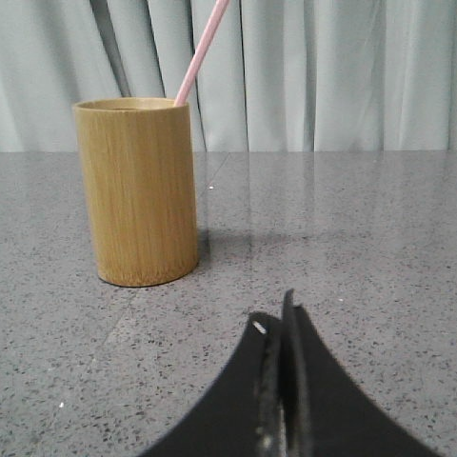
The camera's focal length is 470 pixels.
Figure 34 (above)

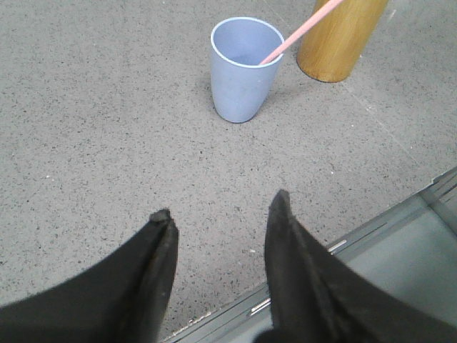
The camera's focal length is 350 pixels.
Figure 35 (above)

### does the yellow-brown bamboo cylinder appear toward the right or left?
Right.

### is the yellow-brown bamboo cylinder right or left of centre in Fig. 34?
Left.

